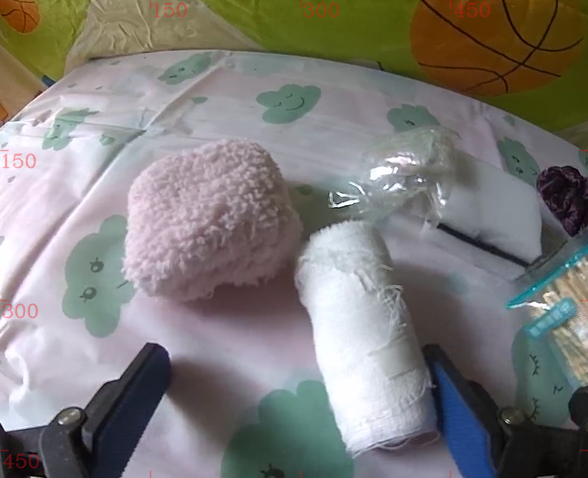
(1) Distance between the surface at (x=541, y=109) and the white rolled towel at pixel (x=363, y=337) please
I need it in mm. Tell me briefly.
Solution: Close to 305 mm.
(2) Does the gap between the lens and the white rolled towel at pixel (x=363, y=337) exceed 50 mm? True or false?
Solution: True.
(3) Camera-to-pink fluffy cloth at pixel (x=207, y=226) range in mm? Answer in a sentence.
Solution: That's 112 mm.
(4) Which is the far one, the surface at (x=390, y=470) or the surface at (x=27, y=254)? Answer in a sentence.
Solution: The surface at (x=27, y=254) is further away.
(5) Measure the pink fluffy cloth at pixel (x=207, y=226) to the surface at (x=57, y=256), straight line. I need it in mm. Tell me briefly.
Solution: Estimated: 96 mm.
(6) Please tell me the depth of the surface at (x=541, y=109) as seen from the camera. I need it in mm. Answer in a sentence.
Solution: The depth is 235 mm.
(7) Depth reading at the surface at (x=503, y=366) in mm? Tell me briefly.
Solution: Maybe 114 mm.
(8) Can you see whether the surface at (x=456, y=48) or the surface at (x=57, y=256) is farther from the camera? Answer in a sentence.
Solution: The surface at (x=456, y=48) is further away.
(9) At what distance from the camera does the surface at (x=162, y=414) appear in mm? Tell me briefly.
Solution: 100 mm or so.
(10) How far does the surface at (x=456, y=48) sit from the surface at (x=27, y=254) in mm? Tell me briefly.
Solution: Around 336 mm, point to point.
